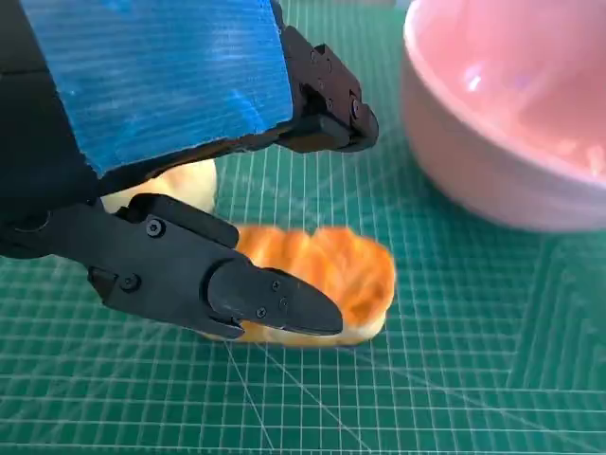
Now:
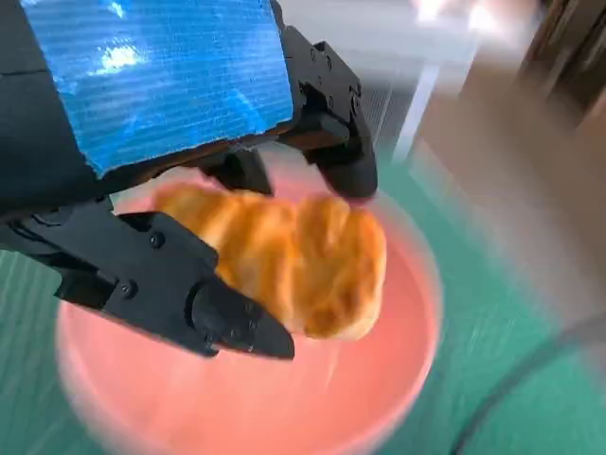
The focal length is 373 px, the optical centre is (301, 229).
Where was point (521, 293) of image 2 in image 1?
out of view
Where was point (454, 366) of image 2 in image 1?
out of view
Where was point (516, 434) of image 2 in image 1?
out of view
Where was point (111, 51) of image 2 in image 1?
moved
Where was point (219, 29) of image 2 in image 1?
moved
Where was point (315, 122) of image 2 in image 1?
on the gripper
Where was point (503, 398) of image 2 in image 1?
out of view
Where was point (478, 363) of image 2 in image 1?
out of view
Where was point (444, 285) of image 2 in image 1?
out of view
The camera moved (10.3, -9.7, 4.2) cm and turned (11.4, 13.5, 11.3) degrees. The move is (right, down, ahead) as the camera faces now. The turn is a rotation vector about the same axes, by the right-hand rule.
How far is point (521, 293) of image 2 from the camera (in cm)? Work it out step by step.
Match in image 1: out of view, so can't triangulate
Estimated depth: about 34.9 cm
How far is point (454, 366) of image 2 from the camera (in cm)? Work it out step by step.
Match in image 1: out of view, so can't triangulate
Estimated depth: about 28.7 cm
